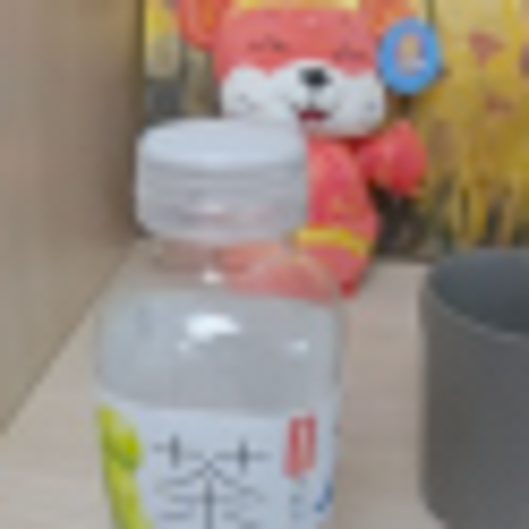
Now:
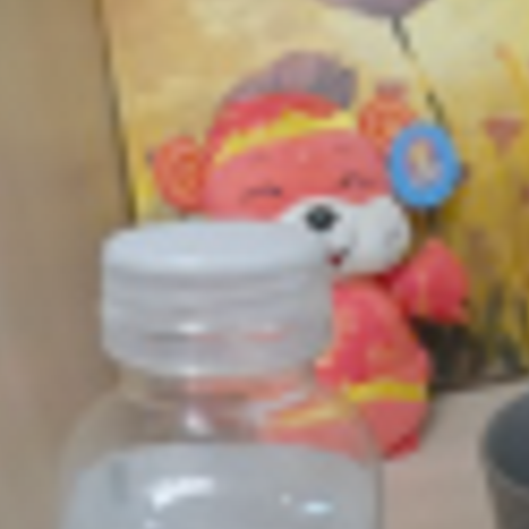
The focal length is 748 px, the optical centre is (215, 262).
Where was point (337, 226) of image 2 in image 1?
[326, 88]
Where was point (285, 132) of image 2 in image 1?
out of view
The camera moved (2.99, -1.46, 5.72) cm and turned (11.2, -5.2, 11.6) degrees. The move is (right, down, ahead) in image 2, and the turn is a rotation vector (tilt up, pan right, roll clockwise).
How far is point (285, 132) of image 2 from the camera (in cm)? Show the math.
Match in image 1: out of view, so can't triangulate
Depth ≈ 42.4 cm
